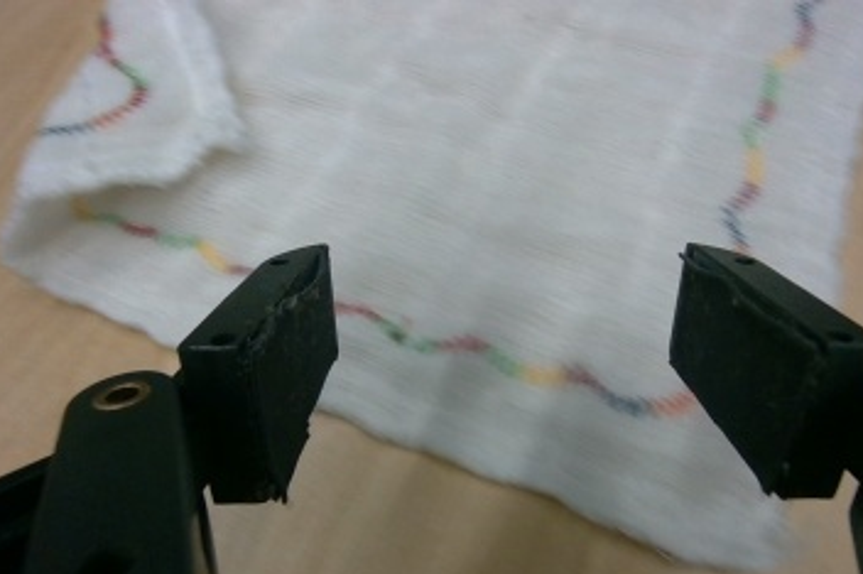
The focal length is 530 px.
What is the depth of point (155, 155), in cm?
17.0
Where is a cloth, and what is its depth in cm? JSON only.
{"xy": [503, 143], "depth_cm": 16.8}
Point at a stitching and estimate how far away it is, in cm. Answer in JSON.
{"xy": [785, 57], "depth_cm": 18.1}
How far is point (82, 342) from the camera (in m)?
0.143
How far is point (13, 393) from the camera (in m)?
0.138
